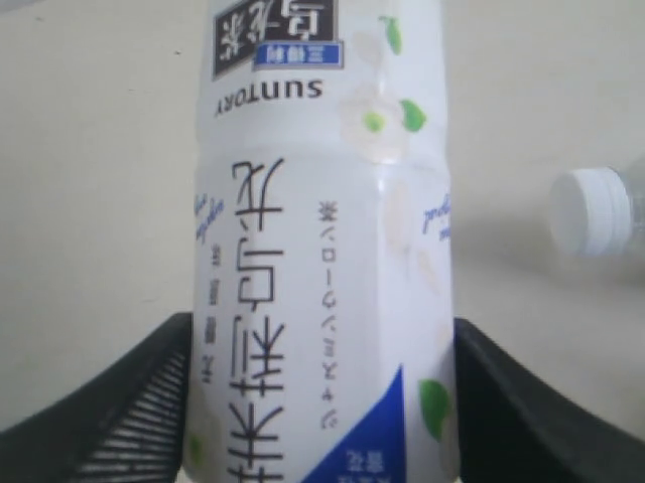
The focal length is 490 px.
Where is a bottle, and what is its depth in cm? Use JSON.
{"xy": [324, 377], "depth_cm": 9.2}
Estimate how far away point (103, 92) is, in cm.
29.3
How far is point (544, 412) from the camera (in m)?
0.078
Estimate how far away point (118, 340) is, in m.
0.255
